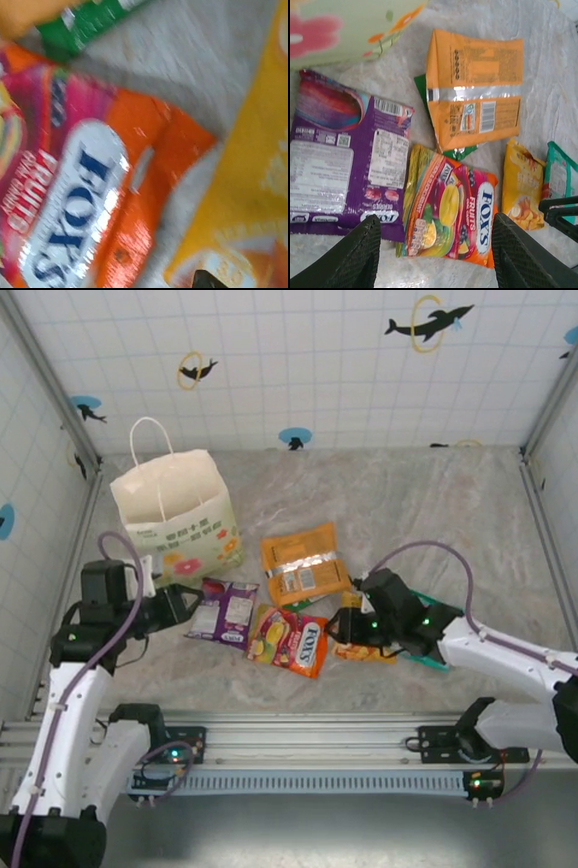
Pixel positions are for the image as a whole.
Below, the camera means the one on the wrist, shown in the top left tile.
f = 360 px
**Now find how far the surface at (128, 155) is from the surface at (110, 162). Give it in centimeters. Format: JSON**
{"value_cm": 0.9}

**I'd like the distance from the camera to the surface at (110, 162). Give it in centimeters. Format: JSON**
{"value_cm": 15.7}

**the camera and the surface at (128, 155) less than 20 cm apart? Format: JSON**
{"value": true}

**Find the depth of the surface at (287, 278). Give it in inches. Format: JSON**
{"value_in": 4.9}

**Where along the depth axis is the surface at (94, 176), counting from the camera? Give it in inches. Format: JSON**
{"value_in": 6.3}

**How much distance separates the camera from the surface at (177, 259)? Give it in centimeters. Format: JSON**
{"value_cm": 15.0}

